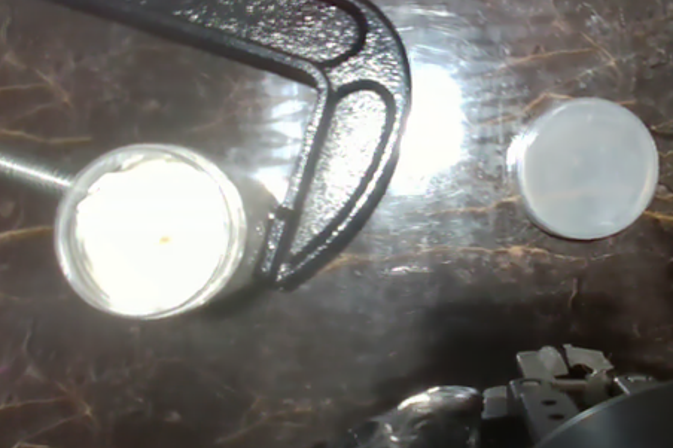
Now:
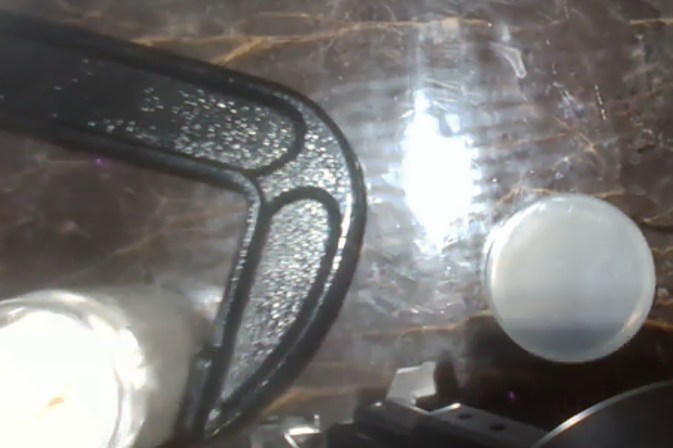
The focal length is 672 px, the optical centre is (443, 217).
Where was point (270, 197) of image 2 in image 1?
[335, 86]
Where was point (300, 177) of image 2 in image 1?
[361, 71]
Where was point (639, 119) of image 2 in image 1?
[654, 40]
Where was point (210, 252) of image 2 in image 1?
[276, 134]
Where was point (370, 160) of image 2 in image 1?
[420, 62]
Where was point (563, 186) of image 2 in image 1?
[585, 95]
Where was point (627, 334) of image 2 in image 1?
[630, 218]
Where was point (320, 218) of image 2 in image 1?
[377, 108]
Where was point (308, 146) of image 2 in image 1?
[370, 44]
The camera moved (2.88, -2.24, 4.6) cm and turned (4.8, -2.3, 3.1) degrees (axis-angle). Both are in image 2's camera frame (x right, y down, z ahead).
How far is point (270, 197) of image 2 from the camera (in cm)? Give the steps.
In image 1: (335, 86)
Lens distortion: small
With the camera's turn undone = (335, 86) rotated by (-4.8, 2.3, -3.1) degrees = (358, 149)
Disparity in x = 358 - 270 = 88 px
Pixels from centre = 358 - 443 = -85 px
Depth = (focal length · move right - pixels from centre · move ahead) / disparity = (672 · 2.88 - (-85) · 4.6) / 88 = (1935.36 - (-391)) / 88 = 2326.36 / 88 = 26.4 cm
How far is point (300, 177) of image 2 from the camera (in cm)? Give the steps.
In image 1: (361, 71)
Lens distortion: small
With the camera's turn undone = (361, 71) rotated by (-4.8, 2.3, -3.1) degrees = (383, 133)
Disparity in x = 383 - 300 = 83 px
Pixels from centre = 383 - 443 = -60 px
Depth = (focal length · move right - pixels from centre · move ahead) / disparity = (672 · 2.88 - (-60) · 4.6) / 83 = (1935.36 - (-276)) / 83 = 2211.36 / 83 = 26.6 cm
